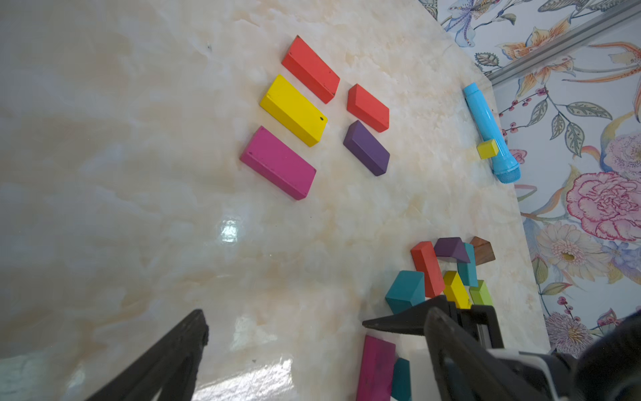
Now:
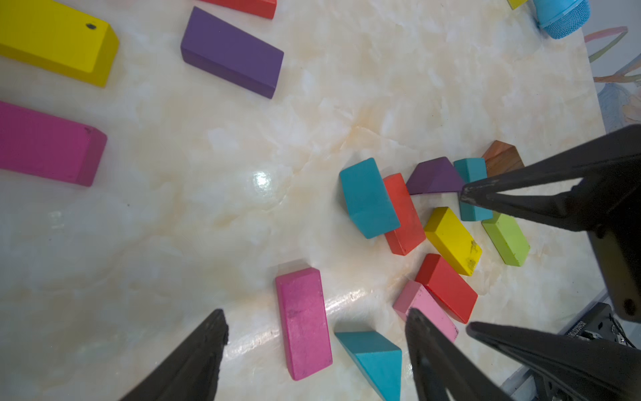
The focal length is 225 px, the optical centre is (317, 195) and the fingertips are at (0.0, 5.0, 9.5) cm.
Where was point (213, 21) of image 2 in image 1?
[364, 129]
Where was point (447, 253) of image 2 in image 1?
[456, 303]
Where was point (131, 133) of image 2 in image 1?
[317, 175]
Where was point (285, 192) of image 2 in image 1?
[378, 234]
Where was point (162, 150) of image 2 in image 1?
[328, 190]
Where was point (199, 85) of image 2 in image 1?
[347, 158]
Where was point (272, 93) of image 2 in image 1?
[380, 174]
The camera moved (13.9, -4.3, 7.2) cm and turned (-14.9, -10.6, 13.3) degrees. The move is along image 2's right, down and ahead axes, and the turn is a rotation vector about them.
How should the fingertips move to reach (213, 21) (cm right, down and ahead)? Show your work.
In image 1: (364, 129)
Lens distortion: small
With the camera's turn undone = (364, 129) rotated by (14.9, 10.6, -13.3) degrees = (391, 36)
Disparity in x = 391 − 213 = 178 px
Pixels from centre = 391 − 317 = 74 px
Depth = (focal length × move right − pixels from centre × move ahead) / disparity = (225 × 13.9 − 74 × 7.2) / 178 = (3127.5 − 532.8) / 178 = 2594.7 / 178 = 14.6 cm
Right of the camera ≈ -6.7 cm
Down from the camera ≈ -10.6 cm
From the fingertips = (right, down, depth) − fingertips = (-6.7, -10.6, 14.6) − (0.0, 5.0, 9.5) = (-6.7, -15.6, 5.1) cm
Between the fingers? no
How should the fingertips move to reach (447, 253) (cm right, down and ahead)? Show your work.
In image 1: (456, 303)
Lens distortion: small
With the camera's turn undone = (456, 303) rotated by (14.9, 10.6, -13.3) degrees = (525, 207)
Disparity in x = 525 − 447 = 78 px
Pixels from centre = 525 − 317 = 208 px
Depth = (focal length × move right − pixels from centre × move ahead) / disparity = (225 × 13.9 − 208 × 7.2) / 78 = (3127.5 − 1497.6) / 78 = 1629.9 / 78 = 20.9 cm
Right of the camera ≈ 12.1 cm
Down from the camera ≈ 5.1 cm
From the fingertips = (right, down, depth) − fingertips = (12.1, 5.1, 20.9) − (0.0, 5.0, 9.5) = (12.1, 0.1, 11.4) cm
Between the fingers? no
